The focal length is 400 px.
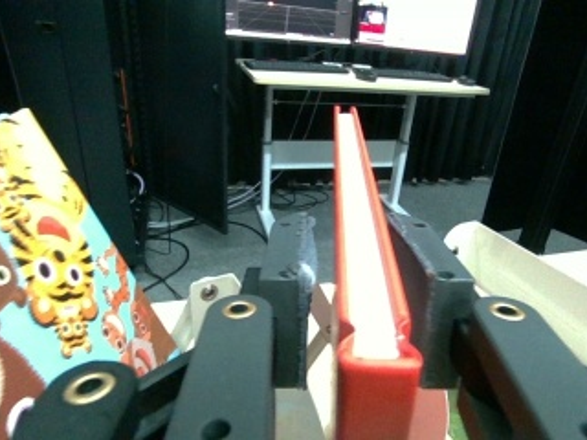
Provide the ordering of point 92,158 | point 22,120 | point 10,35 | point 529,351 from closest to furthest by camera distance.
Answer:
point 529,351 < point 22,120 < point 10,35 < point 92,158

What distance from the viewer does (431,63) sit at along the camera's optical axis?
7.153 ft

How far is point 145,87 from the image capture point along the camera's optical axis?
173.5cm

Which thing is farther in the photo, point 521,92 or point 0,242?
point 521,92

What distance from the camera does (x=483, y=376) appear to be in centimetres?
6.4

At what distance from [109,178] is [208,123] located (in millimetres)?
400

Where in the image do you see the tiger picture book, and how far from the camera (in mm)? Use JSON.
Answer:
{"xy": [11, 275], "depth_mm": 120}

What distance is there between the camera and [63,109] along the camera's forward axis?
1.187m

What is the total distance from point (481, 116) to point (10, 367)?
9.123ft

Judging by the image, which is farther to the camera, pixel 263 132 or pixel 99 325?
pixel 263 132

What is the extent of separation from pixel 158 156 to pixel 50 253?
1.768 meters

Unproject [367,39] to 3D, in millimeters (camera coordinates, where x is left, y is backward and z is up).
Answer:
(-342, -1799, 829)

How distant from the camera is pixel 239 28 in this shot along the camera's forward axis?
5.489 feet

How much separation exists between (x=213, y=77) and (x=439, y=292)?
145.2 cm

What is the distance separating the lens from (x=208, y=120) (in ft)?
4.859

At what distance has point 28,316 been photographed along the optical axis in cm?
12.0

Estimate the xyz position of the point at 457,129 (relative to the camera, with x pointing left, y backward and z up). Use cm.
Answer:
(-104.9, -248.3, 58.0)

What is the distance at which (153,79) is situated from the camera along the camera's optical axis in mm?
1672
